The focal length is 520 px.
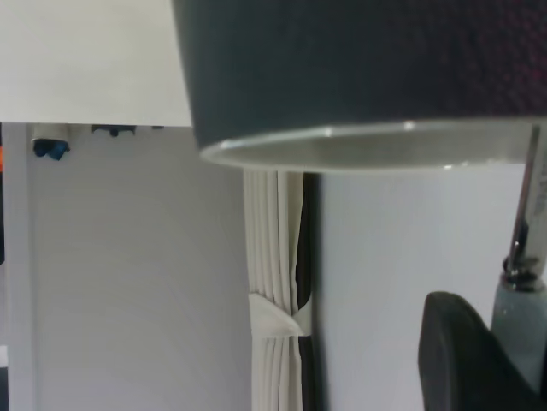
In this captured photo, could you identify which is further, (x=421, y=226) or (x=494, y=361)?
(x=421, y=226)

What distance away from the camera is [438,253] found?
2.073 feet

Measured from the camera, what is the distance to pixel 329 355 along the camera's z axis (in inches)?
43.64

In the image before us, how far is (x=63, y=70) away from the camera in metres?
0.41

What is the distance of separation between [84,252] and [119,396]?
388mm

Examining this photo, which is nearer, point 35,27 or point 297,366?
point 35,27

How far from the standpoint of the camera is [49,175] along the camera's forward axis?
4.493 ft

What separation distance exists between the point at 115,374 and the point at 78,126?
65.5 cm

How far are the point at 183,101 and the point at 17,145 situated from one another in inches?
40.80

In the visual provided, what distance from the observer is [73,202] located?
1.37 m

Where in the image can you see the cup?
[359, 68]

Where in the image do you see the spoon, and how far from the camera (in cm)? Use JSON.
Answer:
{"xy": [519, 317], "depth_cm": 10.7}

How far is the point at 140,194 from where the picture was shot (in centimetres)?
139.6

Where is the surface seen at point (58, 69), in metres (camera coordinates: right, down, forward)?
(-0.169, -0.109, 0.406)

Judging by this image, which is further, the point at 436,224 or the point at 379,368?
the point at 379,368

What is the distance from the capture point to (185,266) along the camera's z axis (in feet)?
4.61

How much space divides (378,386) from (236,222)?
2.263ft

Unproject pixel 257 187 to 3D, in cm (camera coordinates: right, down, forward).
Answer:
(-5.0, -5.7, 120.5)

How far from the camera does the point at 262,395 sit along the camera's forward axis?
4.023ft
